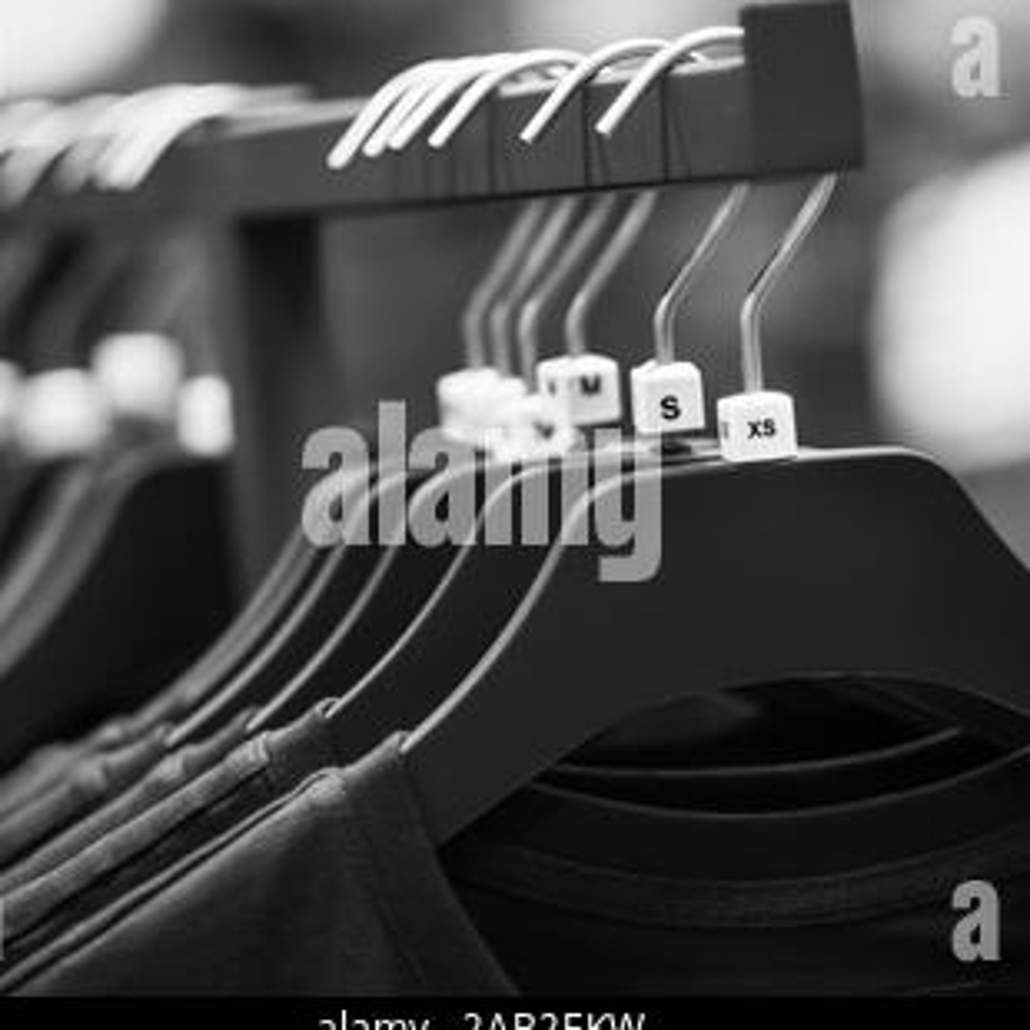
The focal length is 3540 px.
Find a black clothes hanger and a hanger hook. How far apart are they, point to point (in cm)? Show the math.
Black clothes hanger: at (779, 613), depth ≈ 118.2 cm
Hanger hook: at (775, 277), depth ≈ 123.9 cm
Gap across the image ≈ 11.6 cm
Depth gap = 123.9 − 118.2 = 5.7 cm
Total distance = √(gap across the image² + depth gap²) = √(11.6² + 5.7²) = 12.9 cm
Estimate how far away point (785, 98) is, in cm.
114.0
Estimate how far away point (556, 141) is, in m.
1.224
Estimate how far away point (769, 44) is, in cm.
113.7
